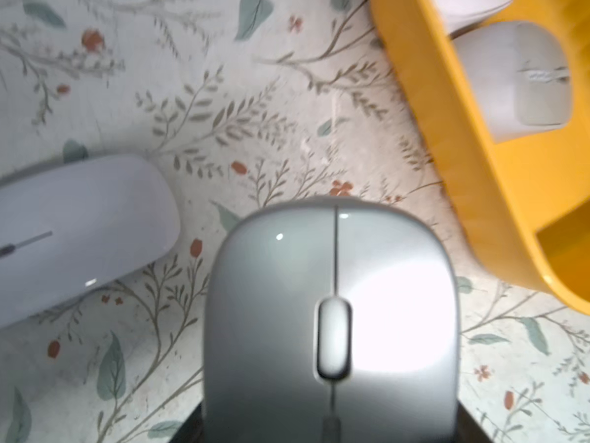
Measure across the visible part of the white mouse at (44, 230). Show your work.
True span ≈ 5.6 cm
Edge pixels: (22, 178), (72, 297)
Span in pixels = √((72 - 22)² + (297 - 178)²) = 129 px
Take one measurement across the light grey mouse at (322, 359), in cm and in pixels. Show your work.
True span ≈ 5.1 cm
Edge pixels: (204, 359), (457, 359)
Span in pixels = 457 - 204 = 253 px
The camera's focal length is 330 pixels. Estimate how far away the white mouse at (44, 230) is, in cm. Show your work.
Depth = focal length × true span / span in pixels = 330 × 5.6 / 129 = 14.3 cm
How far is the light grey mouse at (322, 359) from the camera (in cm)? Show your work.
Depth = focal length × true span / span in pixels = 330 × 5.1 / 253 = 6.7 cm
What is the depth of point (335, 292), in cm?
6.5
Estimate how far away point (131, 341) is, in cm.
17.6
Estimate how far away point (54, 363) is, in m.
0.169
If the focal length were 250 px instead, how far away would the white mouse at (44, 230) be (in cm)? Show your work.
Depth = focal length × true span / span in pixels = 250 × 5.6 / 129 = 10.9 cm
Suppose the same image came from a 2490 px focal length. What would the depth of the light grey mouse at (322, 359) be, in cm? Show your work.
Depth = focal length × true span / span in pixels = 2490 × 5.1 / 253 = 50.2 cm
